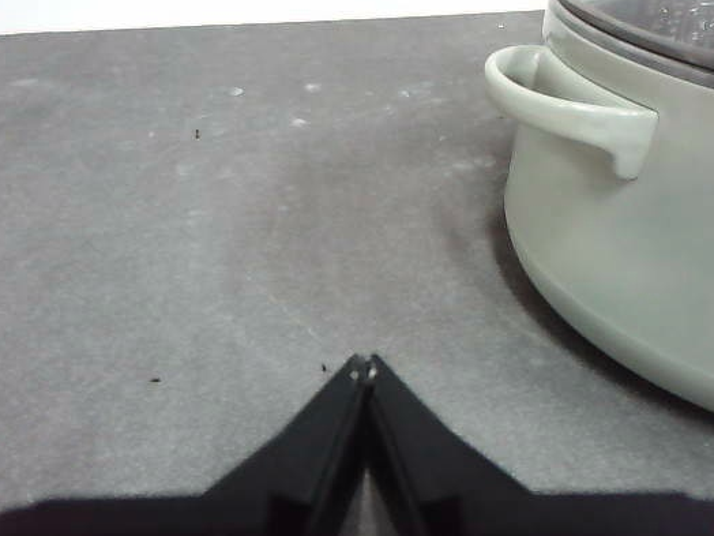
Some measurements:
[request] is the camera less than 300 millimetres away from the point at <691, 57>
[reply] yes
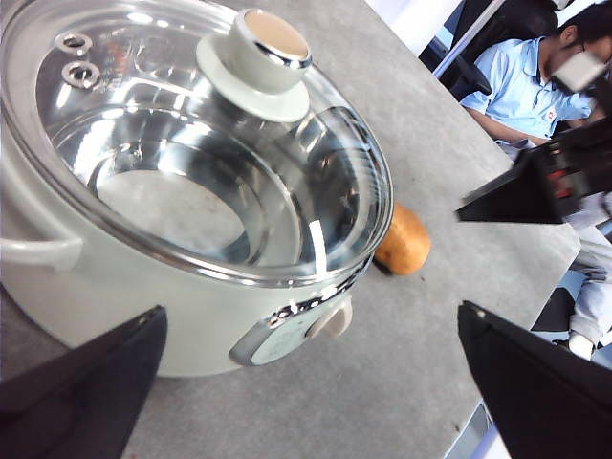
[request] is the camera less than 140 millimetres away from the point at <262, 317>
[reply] no
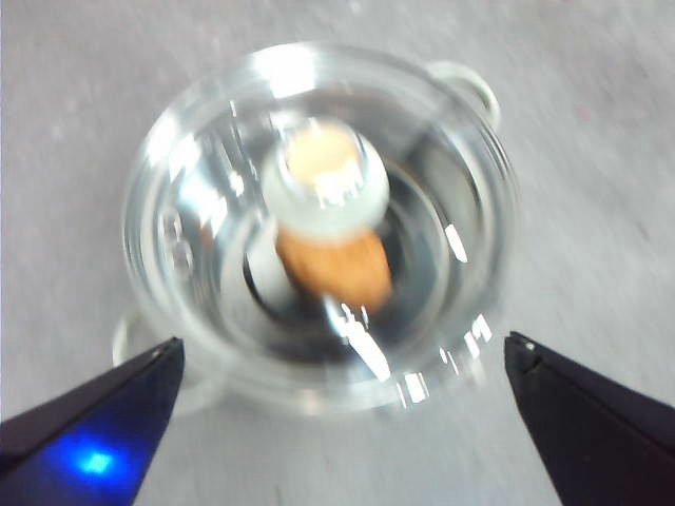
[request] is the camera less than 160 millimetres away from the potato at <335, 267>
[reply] no
